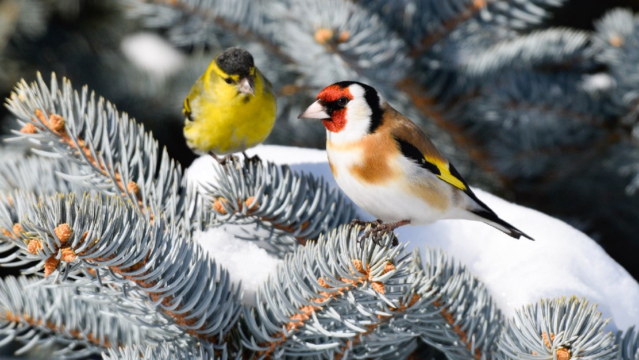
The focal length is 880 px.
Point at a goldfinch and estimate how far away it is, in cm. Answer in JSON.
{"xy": [392, 164], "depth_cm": 39.8}
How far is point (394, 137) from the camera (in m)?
0.412
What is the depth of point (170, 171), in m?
0.380
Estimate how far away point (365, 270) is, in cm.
31.3
